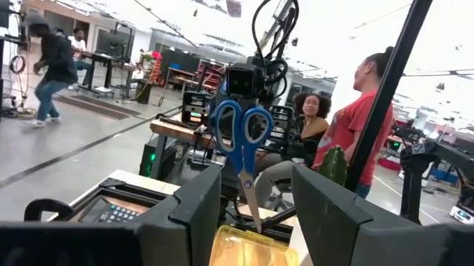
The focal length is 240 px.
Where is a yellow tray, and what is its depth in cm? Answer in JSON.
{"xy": [242, 248], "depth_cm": 65.5}
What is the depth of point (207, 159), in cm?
287.2
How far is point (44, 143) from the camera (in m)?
2.821
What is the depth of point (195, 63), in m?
5.402
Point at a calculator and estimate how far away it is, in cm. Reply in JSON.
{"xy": [102, 211], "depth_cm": 61.8}
